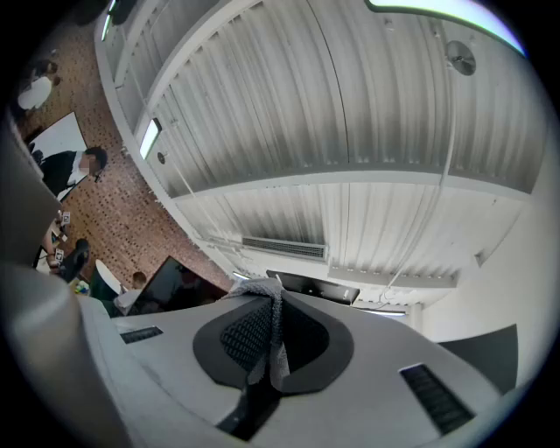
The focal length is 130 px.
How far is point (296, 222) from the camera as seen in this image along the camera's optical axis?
2021mm

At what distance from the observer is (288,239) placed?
7.882 ft

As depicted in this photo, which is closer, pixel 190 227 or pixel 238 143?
pixel 238 143

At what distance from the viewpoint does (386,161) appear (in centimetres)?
97.9

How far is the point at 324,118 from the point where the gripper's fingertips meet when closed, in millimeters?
1356

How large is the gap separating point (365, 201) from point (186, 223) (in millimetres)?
4271

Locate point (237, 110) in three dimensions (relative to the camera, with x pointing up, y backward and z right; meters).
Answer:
(1.218, -1.156, -0.467)

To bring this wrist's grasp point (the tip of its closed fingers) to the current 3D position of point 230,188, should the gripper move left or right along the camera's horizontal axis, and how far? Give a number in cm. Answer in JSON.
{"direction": "left", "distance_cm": 73.2}

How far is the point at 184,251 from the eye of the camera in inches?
132.24

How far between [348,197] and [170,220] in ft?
13.414

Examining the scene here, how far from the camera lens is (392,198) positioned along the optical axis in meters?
1.166

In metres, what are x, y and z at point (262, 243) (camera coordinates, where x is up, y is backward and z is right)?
(-0.423, -2.499, -0.332)

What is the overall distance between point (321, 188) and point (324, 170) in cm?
28.8

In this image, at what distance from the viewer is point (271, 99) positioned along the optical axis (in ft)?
3.230

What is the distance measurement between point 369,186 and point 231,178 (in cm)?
185.6

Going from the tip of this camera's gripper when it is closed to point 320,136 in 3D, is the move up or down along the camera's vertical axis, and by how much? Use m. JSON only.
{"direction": "up", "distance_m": 0.855}

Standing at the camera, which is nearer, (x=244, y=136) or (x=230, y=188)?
(x=244, y=136)

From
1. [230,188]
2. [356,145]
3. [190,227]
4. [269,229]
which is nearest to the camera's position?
[356,145]

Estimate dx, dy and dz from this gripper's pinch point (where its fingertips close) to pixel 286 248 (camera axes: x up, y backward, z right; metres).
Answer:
(-0.412, -2.113, 0.116)

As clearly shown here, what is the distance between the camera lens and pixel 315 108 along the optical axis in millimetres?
926

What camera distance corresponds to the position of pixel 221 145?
1.554 meters

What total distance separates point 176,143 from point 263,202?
197.5 cm

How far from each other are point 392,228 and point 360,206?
1.859 feet

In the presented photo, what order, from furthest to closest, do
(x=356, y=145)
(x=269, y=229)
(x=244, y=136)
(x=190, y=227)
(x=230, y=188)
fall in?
1. (x=190, y=227)
2. (x=269, y=229)
3. (x=230, y=188)
4. (x=244, y=136)
5. (x=356, y=145)

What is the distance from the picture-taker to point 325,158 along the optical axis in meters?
1.219

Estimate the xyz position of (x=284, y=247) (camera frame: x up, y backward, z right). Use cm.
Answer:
(-43.7, -223.2, 7.9)

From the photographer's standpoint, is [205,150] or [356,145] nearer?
[356,145]
